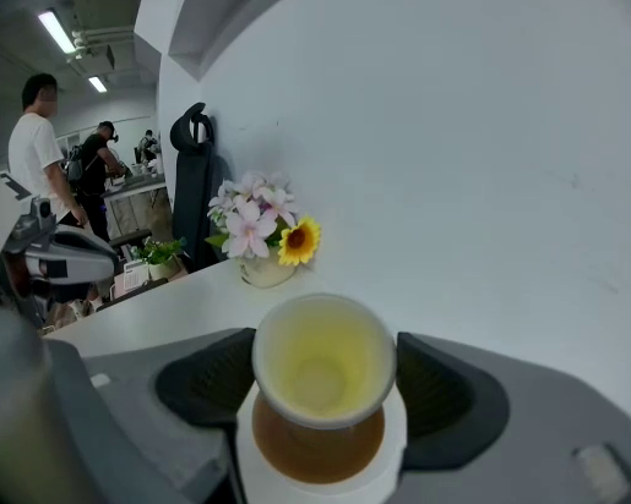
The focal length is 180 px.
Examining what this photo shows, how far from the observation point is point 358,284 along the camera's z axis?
1.002 ft

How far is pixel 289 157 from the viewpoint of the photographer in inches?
12.63

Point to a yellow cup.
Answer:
[322,361]

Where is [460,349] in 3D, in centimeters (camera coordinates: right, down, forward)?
(5.5, 3.9, 5.6)

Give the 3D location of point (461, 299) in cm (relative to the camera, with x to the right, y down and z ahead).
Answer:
(17.4, 5.9, 18.3)

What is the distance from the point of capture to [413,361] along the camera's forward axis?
0.065 meters

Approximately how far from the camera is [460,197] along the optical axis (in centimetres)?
15.1

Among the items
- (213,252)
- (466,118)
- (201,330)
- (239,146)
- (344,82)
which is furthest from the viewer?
(213,252)

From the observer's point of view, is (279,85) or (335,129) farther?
(279,85)

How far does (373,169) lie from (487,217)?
0.142m

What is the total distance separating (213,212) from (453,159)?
331 millimetres

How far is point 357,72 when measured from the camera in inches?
6.73

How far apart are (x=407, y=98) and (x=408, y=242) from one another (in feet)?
0.555

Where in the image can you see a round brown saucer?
[315,449]

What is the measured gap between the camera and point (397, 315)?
0.867 feet

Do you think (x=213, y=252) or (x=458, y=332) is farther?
(x=213, y=252)

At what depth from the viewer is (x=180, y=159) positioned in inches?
26.66

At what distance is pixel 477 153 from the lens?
0.406 ft

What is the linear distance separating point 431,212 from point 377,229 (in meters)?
0.076
